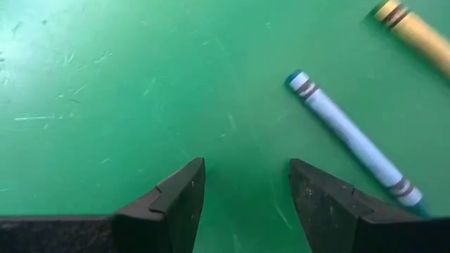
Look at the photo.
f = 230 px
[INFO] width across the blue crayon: 10 mm
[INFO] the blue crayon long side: 92 mm
